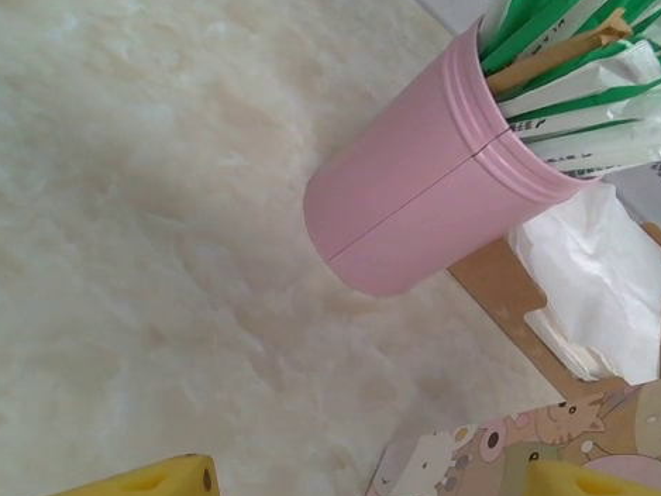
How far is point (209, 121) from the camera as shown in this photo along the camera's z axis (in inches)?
14.05

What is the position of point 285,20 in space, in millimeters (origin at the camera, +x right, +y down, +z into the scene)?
(-34, -173, 437)

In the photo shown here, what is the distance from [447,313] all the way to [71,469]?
262mm

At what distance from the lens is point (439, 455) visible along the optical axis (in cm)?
27.8

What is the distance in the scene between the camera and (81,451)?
24.4 centimetres

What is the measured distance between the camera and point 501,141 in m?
0.248

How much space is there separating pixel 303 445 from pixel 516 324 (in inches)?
7.90

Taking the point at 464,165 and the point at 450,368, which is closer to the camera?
the point at 464,165

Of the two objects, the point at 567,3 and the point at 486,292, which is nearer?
the point at 567,3

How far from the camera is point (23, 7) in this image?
32.1 cm

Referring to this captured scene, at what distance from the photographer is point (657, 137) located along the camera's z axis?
212 millimetres

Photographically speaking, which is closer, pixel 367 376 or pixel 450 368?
pixel 367 376

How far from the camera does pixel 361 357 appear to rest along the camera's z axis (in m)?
0.346

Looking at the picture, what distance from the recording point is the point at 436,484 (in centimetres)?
26.4

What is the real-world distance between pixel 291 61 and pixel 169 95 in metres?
0.110

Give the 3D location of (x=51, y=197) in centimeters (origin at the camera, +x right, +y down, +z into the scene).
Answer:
(-13.8, -2.4, 28.5)

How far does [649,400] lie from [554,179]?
0.356ft

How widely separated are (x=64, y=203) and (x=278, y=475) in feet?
0.578

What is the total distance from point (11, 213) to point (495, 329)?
0.329 meters

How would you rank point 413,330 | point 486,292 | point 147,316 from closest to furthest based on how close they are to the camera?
point 147,316 < point 413,330 < point 486,292

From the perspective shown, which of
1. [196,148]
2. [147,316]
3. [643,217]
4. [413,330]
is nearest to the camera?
[147,316]

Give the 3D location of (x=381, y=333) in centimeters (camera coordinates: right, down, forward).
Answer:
(3.4, 5.6, 36.2)

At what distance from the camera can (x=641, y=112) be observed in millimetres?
196
